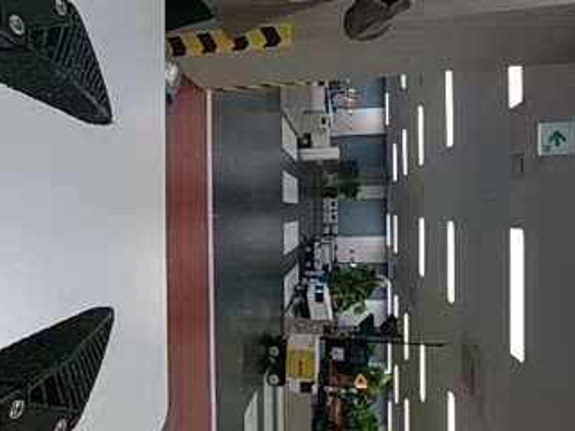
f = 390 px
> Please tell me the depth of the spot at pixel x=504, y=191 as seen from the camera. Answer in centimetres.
421.8 cm
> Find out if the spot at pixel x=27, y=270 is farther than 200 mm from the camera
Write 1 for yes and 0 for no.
1
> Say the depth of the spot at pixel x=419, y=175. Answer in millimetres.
8907 mm
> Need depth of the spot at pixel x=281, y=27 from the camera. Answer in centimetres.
214.1 cm
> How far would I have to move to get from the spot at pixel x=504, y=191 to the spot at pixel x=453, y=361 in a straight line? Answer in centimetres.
323.1 cm
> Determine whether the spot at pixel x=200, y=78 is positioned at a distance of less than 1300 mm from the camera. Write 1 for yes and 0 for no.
0
